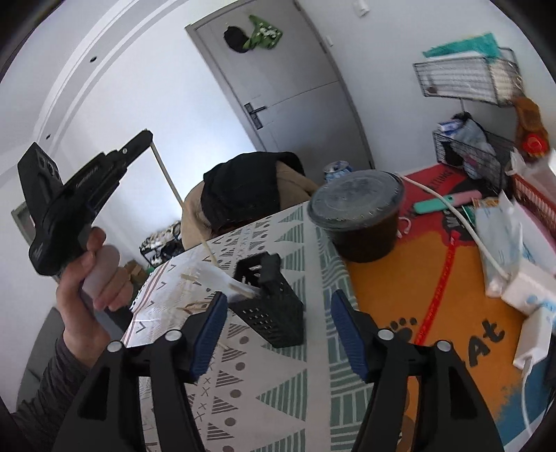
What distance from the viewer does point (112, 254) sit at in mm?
166

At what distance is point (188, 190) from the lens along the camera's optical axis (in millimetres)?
1876

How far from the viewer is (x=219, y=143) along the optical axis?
63.58 inches

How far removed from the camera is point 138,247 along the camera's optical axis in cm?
231.5

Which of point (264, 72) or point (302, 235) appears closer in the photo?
point (302, 235)

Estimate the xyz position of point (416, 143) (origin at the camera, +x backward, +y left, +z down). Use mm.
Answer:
(-786, -657, -452)

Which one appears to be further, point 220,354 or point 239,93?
point 239,93

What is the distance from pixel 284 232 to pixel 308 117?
1364 millimetres

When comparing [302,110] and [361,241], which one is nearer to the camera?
[361,241]

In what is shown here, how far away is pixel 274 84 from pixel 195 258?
1432 millimetres

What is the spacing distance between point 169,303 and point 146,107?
181.9 cm

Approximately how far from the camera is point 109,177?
15.7 centimetres

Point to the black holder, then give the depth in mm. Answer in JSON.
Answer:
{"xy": [268, 306], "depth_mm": 223}

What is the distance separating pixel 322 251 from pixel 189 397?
0.361m

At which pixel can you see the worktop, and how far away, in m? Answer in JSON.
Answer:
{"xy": [278, 393], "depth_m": 0.226}

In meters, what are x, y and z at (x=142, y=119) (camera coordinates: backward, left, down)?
(-1.427, 1.226, -1.085)

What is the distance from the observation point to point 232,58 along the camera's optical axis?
1176mm

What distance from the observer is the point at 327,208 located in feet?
1.064

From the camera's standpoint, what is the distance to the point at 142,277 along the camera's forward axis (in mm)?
2421
